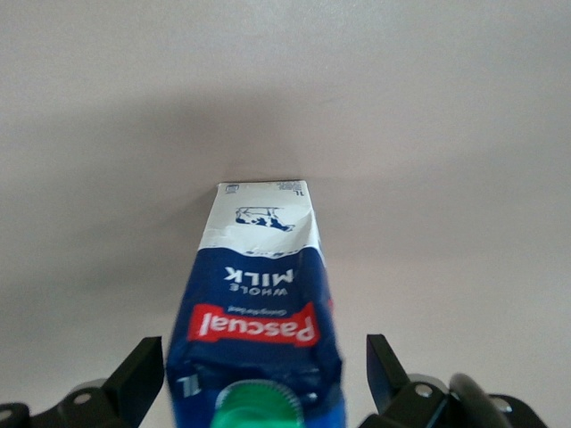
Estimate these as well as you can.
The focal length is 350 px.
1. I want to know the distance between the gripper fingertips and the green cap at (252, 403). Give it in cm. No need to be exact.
4 centimetres
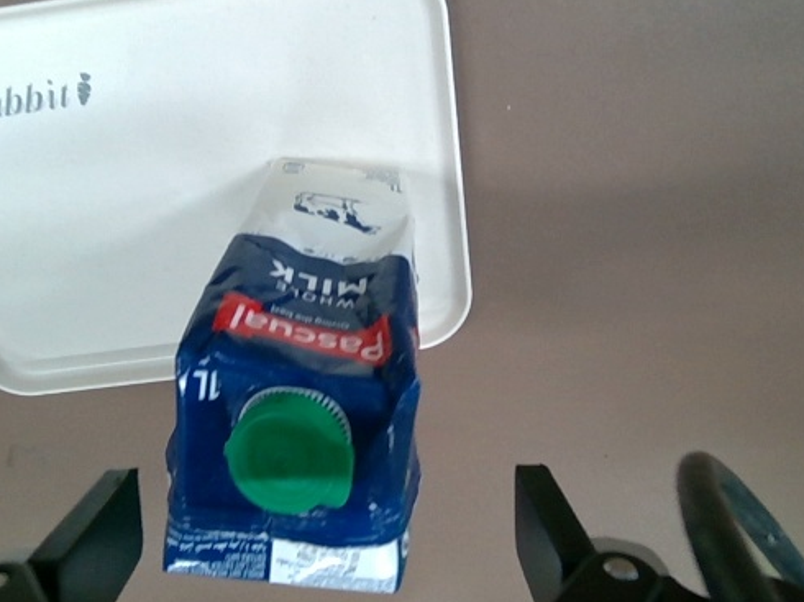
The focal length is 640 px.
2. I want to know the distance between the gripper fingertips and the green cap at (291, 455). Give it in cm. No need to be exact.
1 centimetre
